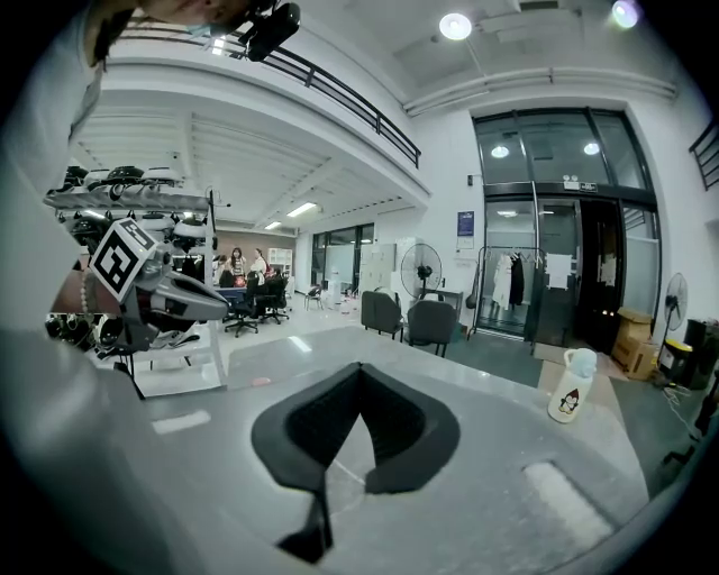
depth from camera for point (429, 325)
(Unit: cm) 136.1 cm
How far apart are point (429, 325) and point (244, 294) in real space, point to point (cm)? 314.3 cm
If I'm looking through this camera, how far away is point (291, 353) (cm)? 58.1 cm
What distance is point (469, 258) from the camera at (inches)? 100.9 in
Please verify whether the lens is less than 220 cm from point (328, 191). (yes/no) no
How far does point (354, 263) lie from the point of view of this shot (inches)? 185.8 in
